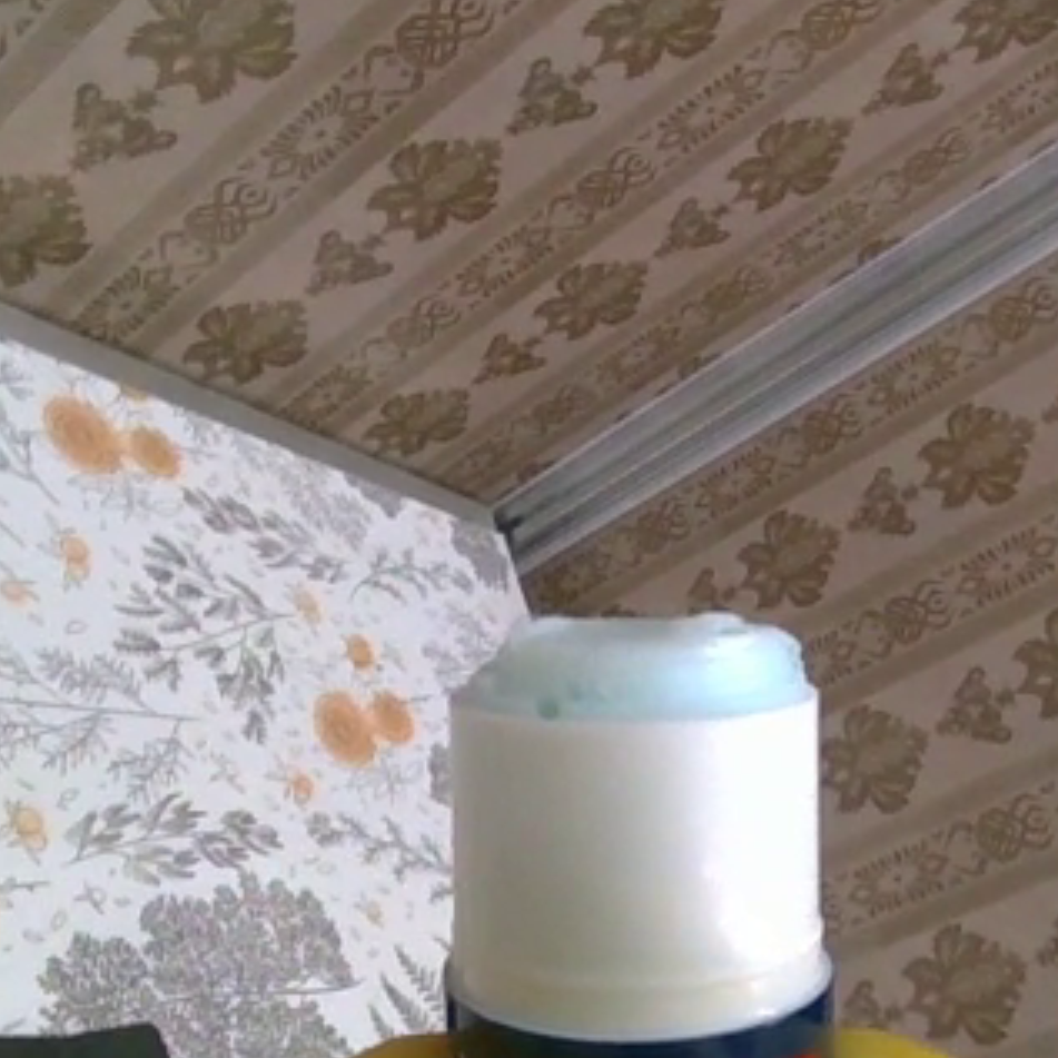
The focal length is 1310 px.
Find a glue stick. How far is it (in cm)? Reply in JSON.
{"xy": [642, 969], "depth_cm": 7.4}
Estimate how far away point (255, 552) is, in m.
0.648
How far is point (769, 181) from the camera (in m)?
0.715
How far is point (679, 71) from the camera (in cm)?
62.1
